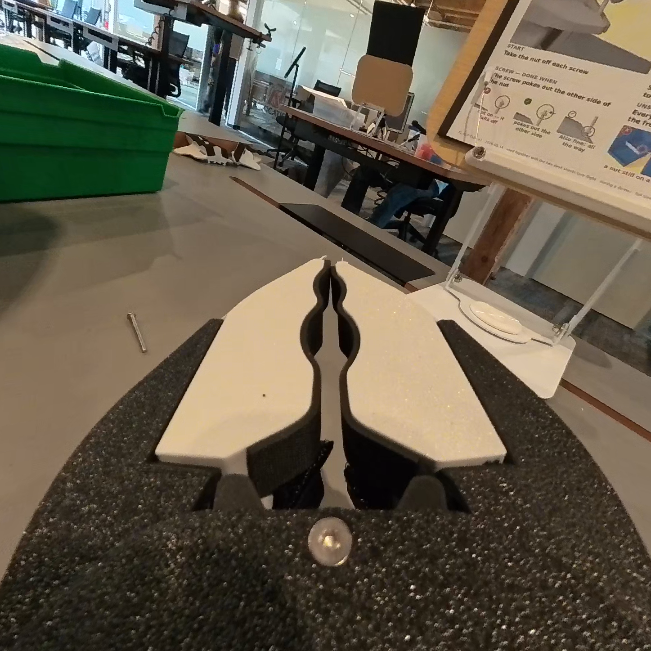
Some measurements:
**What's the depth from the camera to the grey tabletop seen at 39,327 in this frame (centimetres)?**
Relative to the camera, the grey tabletop seen at 39,327 sits at a depth of 21.2 centimetres.

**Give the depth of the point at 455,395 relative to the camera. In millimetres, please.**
From the lens, the point at 455,395 is about 75 millimetres away.

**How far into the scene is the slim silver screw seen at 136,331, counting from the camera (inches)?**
Seen from the camera, the slim silver screw seen at 136,331 lies at a depth of 9.2 inches.

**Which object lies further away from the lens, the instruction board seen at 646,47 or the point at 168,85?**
Of the instruction board seen at 646,47 and the point at 168,85, the one sitting further away is the point at 168,85.

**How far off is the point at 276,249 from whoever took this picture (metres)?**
Along the camera's viewing axis, the point at 276,249 is 0.413 metres out.

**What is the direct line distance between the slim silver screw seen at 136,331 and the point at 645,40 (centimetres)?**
The estimated distance from the point at 645,40 to the slim silver screw seen at 136,331 is 48.2 centimetres.

